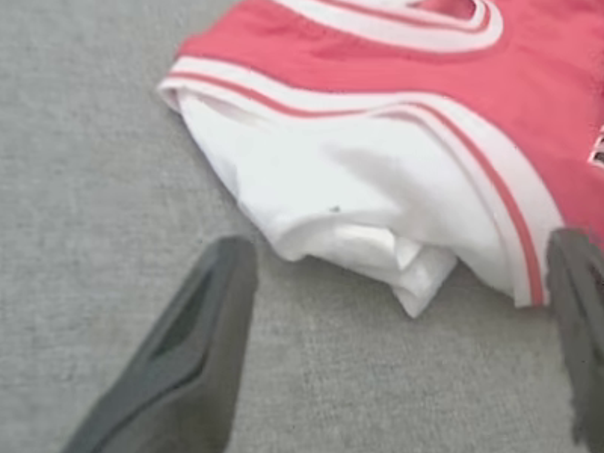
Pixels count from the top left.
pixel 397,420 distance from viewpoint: 175 mm
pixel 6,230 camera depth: 186 mm
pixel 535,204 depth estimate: 188 mm
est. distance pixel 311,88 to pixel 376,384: 98 mm
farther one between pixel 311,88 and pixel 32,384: pixel 311,88
